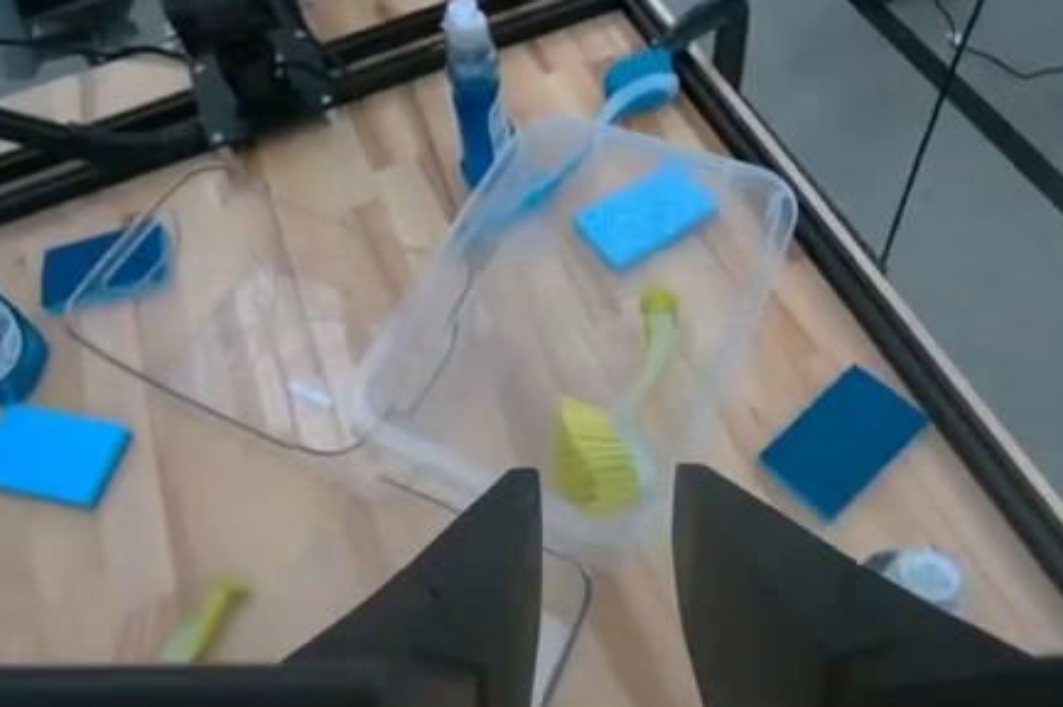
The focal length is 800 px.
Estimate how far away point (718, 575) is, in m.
0.085
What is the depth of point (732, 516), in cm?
8.7
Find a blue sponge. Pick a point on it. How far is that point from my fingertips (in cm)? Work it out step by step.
Where the fingertips would meet: pixel (612, 501), depth ≈ 10.9 cm
Blue sponge: pixel (47, 457), depth ≈ 59.0 cm
Forward = object depth - fingertip depth = 59.0 - 10.9 = 48.1 cm
Right of the fingertips ≈ -37.3 cm
Down from the fingertips ≈ 5.0 cm
Straight-line distance = sqrt(forward^2 + right^2 + down^2) = sqrt(48.1^2 + (-37.3)^2 + 5.0^2) = 61.1 cm
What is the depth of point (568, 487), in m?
0.402
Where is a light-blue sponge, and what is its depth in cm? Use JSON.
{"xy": [654, 212], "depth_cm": 65.3}
